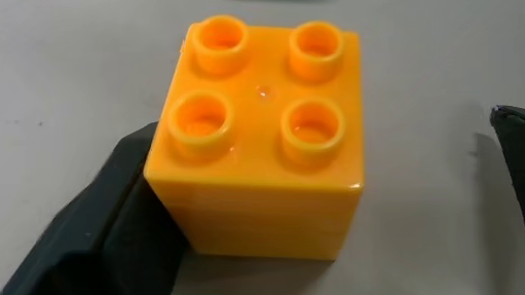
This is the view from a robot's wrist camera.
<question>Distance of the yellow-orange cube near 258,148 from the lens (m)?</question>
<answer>0.063 meters</answer>
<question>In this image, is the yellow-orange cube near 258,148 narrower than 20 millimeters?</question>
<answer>no</answer>
